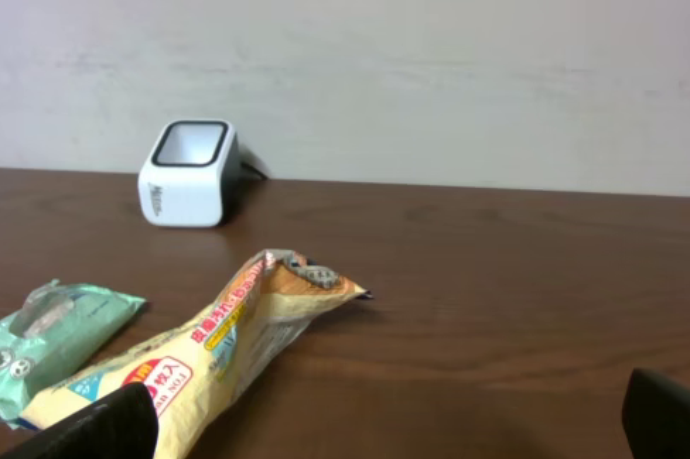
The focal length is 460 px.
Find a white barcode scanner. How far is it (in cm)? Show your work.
Location: (191, 167)
Endpoints: (140, 173), (238, 173)
Span in pixels = 238 − 140 = 98 px
Real span ≈ 10.1 cm
Depth = focal length × real span ÷ span in pixels = 460 × 10.1 ÷ 98 = 47.4 cm
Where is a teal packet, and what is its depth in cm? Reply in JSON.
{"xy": [31, 350], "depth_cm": 28.8}
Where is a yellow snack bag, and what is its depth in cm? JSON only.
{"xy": [197, 365], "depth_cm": 23.5}
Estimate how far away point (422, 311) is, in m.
0.384
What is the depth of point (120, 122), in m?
0.595
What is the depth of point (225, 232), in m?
0.494
